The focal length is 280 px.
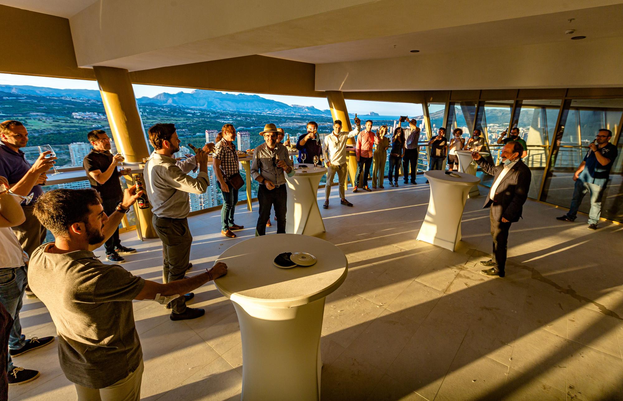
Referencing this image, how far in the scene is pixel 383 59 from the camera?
7.02m

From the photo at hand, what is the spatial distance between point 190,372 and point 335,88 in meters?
7.35

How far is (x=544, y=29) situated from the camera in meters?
4.19

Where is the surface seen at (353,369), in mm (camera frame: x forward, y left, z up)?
(2219, -336, -1353)

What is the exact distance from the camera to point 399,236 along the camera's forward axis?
475cm

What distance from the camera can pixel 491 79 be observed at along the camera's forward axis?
588cm

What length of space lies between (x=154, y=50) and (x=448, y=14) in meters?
2.91

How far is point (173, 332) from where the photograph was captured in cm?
261

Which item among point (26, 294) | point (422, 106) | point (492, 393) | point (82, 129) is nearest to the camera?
point (492, 393)

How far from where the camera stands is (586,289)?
337 cm

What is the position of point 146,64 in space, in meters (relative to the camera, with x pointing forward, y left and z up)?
(3.87, 2.31, 1.90)

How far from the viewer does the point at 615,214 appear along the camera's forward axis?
569 centimetres

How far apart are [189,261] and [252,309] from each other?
8.51 feet

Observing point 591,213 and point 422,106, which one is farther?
point 422,106

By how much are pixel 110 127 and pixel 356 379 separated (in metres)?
5.01

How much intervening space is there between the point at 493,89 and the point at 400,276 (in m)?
6.98

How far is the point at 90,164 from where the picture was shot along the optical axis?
337 cm

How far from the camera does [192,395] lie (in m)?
2.00

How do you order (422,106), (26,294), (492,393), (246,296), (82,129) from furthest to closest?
(422,106) > (82,129) > (26,294) > (492,393) > (246,296)

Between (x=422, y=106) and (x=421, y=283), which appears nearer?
(x=421, y=283)

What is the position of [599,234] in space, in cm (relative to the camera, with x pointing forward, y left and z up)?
(498, -519, -62)

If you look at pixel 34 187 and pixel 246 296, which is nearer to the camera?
pixel 246 296

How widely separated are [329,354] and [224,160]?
3.19 meters
